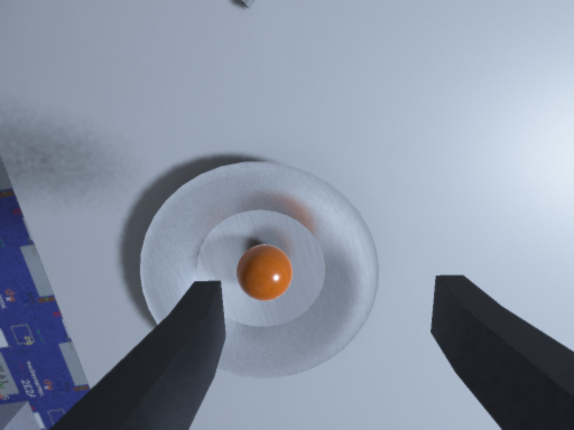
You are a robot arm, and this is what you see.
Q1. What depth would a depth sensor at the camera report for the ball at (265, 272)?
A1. ~24.2 centimetres.

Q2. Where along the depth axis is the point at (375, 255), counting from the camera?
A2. ~26.3 centimetres.

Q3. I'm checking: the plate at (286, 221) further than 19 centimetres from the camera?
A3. Yes.

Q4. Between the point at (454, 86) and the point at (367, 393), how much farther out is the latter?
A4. ~7.5 centimetres.

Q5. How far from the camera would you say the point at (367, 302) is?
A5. ~27.5 centimetres.

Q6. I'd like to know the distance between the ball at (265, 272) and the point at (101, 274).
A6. ~14.0 centimetres.

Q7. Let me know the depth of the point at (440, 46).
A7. ~24.0 centimetres.

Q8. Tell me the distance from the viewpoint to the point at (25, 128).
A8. ~25.6 centimetres.

